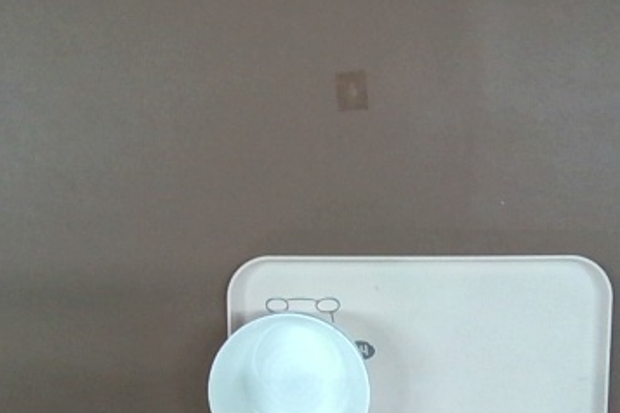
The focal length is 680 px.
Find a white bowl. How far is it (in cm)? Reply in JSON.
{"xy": [285, 394], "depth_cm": 53.6}
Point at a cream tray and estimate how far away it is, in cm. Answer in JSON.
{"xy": [516, 367], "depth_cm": 54.7}
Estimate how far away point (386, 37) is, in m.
0.52
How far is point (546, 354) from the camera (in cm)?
54.5
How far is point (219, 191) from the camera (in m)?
0.54
